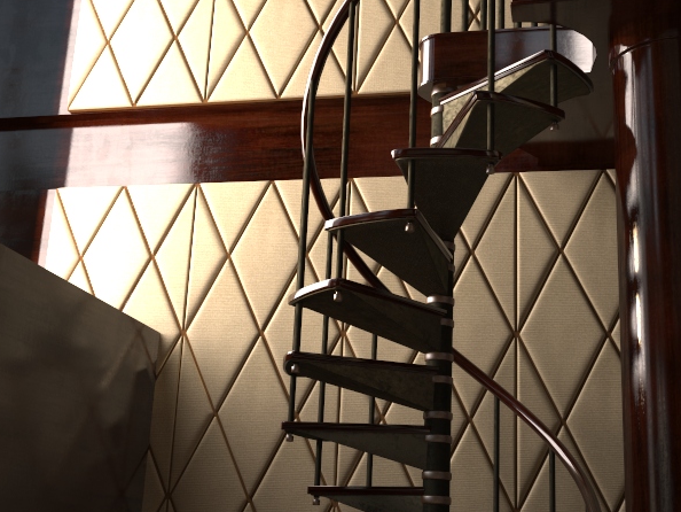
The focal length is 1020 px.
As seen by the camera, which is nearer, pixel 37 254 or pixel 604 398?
pixel 604 398

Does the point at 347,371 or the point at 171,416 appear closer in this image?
the point at 347,371

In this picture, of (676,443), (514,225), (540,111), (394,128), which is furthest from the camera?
(394,128)

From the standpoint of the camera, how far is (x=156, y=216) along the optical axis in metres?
3.90

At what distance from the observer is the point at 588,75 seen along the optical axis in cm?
303

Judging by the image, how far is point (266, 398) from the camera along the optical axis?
11.8 ft

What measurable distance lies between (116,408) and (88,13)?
70.0 inches

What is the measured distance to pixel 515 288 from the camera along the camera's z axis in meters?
3.53

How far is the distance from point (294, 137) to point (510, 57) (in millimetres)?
1140

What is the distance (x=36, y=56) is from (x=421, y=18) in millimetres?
1646

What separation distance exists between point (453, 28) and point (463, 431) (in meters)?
1.51

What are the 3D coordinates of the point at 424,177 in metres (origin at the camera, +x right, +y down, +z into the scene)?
(0.23, -0.21, 2.76)

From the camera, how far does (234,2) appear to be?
411 cm

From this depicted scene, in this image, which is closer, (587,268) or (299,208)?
(587,268)

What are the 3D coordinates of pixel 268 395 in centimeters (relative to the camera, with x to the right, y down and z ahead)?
(-25, 49, 360)

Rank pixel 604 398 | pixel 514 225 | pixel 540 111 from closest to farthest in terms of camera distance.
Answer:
pixel 540 111, pixel 604 398, pixel 514 225

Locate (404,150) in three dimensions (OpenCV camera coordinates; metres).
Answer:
(0.17, -0.28, 2.67)

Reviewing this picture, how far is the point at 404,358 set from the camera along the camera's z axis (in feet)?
11.6

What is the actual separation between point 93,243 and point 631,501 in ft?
7.57

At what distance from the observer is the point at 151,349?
12.1 feet

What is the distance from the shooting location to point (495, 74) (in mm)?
2957

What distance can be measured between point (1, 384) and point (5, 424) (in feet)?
0.36

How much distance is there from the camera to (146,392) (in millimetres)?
3631
